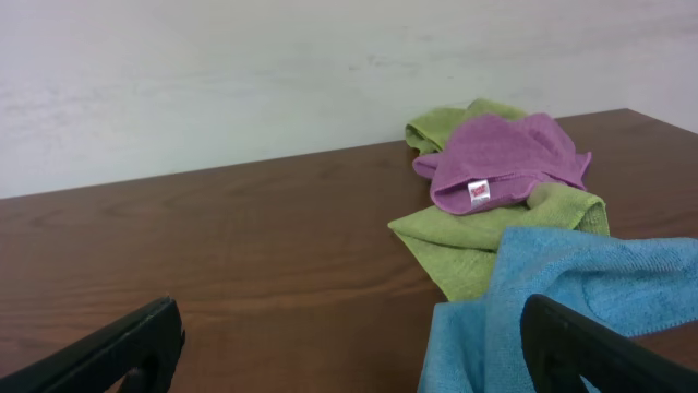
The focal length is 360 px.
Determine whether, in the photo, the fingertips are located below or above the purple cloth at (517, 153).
below
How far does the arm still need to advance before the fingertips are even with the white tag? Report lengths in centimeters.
25.6
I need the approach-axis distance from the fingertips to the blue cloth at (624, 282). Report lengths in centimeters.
14.2
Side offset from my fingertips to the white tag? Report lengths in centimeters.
right by 13.2
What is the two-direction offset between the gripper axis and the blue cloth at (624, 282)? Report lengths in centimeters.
right by 20.8, down by 9.8
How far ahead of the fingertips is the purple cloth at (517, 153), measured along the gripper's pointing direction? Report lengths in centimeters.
29.7
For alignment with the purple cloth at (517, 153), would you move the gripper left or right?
right
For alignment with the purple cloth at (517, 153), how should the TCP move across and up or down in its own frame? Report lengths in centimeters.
right by 18.5, down by 4.7
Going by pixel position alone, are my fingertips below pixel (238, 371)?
no
